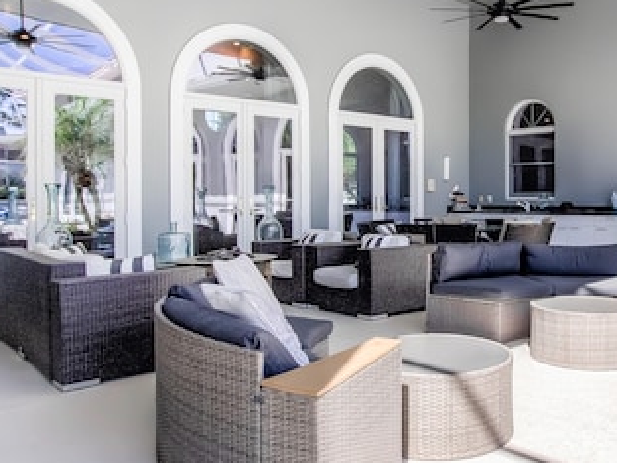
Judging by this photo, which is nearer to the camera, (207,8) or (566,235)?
(566,235)

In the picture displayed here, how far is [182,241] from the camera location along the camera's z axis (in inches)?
188

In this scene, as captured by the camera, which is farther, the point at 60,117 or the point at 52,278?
the point at 60,117

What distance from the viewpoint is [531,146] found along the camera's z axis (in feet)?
29.3

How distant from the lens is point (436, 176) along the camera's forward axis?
30.5 ft

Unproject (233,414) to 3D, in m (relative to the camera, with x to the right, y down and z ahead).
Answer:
(-0.20, 0.53, 1.83)

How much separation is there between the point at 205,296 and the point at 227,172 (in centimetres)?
503

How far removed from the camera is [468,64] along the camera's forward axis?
31.6ft

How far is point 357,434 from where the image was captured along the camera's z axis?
72.9 inches

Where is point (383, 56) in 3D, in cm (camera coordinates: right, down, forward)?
(112, -256, 849)

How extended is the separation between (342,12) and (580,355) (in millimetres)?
6081

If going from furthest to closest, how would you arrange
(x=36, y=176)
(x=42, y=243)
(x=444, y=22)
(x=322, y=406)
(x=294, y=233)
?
(x=444, y=22) > (x=294, y=233) > (x=36, y=176) > (x=42, y=243) > (x=322, y=406)

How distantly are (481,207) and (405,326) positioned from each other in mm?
4694

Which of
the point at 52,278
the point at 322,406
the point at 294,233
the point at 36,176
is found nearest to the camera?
the point at 322,406

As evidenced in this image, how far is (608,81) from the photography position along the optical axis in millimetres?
7755

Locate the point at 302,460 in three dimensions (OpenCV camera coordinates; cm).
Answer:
(0, 62, 169)

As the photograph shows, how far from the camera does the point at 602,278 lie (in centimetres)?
432

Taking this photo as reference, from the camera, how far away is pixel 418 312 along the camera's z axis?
535cm

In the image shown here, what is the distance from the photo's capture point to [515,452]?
2.41 metres

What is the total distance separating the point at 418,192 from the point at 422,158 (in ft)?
1.73

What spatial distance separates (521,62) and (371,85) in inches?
98.4

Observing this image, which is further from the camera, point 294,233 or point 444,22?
point 444,22

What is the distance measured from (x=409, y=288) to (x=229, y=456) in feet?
11.6
